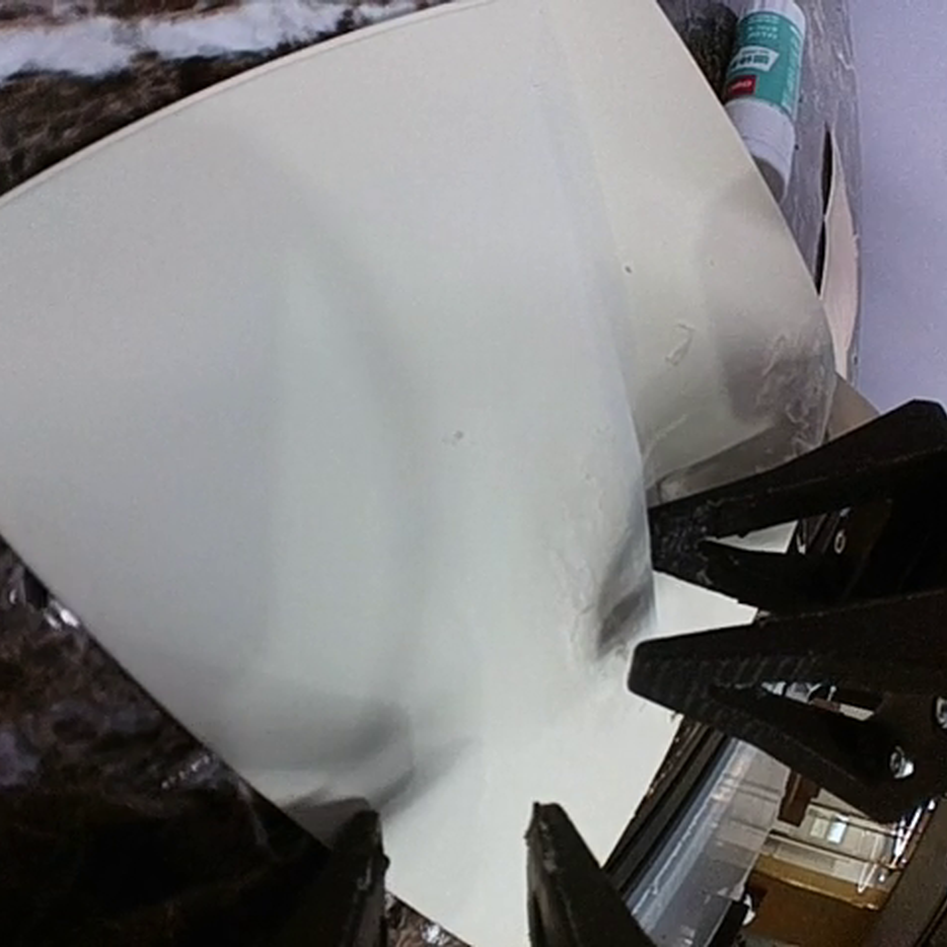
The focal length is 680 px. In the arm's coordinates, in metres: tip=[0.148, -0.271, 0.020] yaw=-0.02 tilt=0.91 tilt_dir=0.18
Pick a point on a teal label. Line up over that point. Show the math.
Teal label: at (764, 70)
Spot straight below the gripper: (410, 809)
Offset right in the picture ~ 0.139 m
Offset up in the picture ~ 0.147 m
Picture right, in the arm's axes = (cos(yaw), sin(yaw)) = (cos(-0.02), sin(-0.02)) = (1.000, -0.020)
Picture up, in the arm's axes = (-sin(yaw), cos(yaw)) = (0.020, 1.000)
Move = offset right * picture right + offset up * picture up = 0.139 * (1.000, -0.020) + 0.147 * (0.020, 1.000) = (0.142, 0.144) m
Goal = tip + move = (0.148, -0.271) + (0.142, 0.144) = (0.290, -0.127) m
Length of the move = sqrt(0.142**2 + 0.144**2) = 0.202 m
Already lined up (within 0.02 m)? 0.202 >= 0.02, so no
